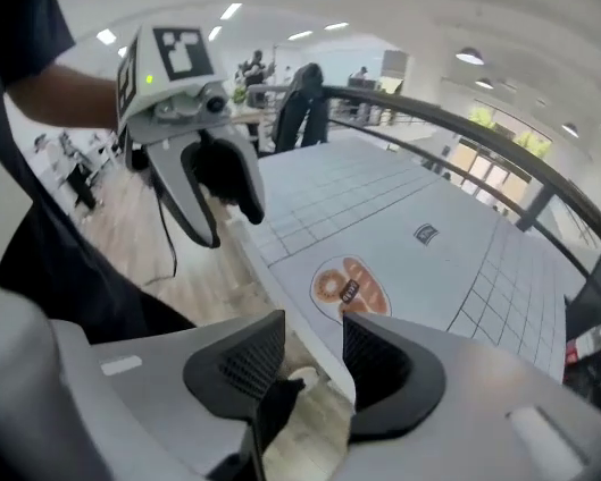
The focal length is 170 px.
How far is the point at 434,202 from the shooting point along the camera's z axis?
0.46 m

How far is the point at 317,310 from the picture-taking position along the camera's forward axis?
0.914 ft

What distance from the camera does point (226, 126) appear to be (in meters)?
0.15

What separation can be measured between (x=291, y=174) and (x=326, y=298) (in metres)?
0.44

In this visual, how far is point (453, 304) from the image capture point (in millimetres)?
255

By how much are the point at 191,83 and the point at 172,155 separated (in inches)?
2.69

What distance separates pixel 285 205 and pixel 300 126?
802 mm

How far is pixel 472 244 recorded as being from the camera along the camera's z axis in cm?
34.1

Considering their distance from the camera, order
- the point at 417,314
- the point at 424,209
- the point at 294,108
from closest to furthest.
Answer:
the point at 417,314 < the point at 424,209 < the point at 294,108

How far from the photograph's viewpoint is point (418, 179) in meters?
0.55

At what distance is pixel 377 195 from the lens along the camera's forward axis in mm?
479

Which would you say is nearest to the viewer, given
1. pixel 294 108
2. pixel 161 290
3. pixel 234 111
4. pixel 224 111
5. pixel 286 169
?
pixel 224 111

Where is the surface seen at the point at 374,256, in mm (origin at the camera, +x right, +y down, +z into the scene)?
(154, 36, 340)

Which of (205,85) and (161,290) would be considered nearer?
(205,85)

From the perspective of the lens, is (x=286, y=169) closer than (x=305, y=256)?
No

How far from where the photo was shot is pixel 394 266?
0.32 metres

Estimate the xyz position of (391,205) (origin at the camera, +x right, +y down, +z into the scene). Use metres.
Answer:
(0.260, -0.097, 0.445)

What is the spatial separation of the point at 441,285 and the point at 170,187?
1.455 feet

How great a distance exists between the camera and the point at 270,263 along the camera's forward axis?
0.34 meters

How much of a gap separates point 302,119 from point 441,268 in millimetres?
1056

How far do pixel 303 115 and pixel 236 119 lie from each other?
3.042 feet

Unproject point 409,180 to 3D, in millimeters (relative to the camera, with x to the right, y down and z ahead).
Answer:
(403, -217, 538)

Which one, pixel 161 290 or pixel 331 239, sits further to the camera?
pixel 161 290
